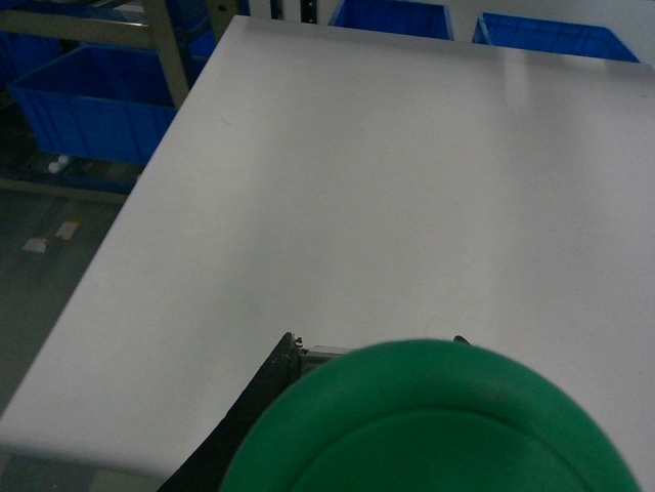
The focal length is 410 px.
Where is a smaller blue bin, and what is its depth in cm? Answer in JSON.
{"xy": [496, 30], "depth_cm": 130.0}
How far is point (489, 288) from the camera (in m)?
0.302
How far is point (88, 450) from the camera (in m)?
0.227
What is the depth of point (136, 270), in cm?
29.8
